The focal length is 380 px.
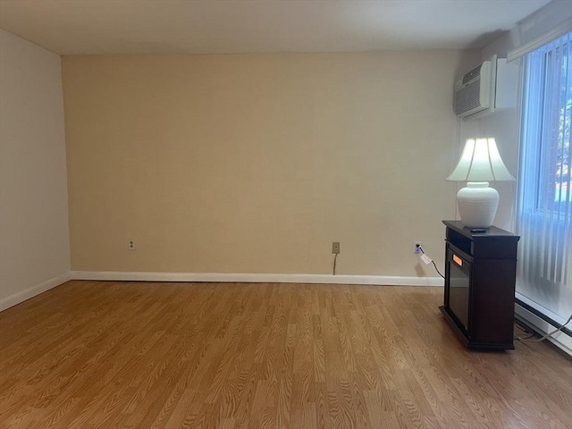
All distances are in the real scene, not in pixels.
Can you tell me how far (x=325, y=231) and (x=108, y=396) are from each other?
2445mm

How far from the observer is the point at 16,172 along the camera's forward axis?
3.30 meters

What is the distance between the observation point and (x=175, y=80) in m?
3.81

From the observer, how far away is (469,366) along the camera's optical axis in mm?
2229

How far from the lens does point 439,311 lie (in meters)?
3.12

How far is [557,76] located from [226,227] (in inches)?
117

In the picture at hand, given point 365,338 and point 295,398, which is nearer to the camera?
point 295,398

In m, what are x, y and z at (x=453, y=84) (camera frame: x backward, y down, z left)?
(-3.65, -1.24, -1.60)

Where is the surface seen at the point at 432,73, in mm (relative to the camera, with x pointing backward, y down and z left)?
(-3660, -1350, -1401)

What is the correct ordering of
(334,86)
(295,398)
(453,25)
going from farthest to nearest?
(334,86)
(453,25)
(295,398)

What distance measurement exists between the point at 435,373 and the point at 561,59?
212 cm

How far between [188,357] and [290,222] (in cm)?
185

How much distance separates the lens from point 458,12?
2750mm

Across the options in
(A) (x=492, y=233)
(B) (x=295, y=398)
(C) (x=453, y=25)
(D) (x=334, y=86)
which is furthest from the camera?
(D) (x=334, y=86)

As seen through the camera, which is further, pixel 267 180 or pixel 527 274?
pixel 267 180

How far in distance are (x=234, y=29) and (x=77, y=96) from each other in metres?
1.90

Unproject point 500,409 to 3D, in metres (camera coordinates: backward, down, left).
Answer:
(-1.82, 0.93, -1.02)

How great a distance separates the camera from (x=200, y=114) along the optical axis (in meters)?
3.83

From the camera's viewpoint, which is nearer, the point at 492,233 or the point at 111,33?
the point at 492,233

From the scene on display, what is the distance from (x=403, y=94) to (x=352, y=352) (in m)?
2.52

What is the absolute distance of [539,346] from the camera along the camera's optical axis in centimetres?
248

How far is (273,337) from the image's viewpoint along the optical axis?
262 centimetres

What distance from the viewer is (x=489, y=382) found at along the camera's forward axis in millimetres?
2057
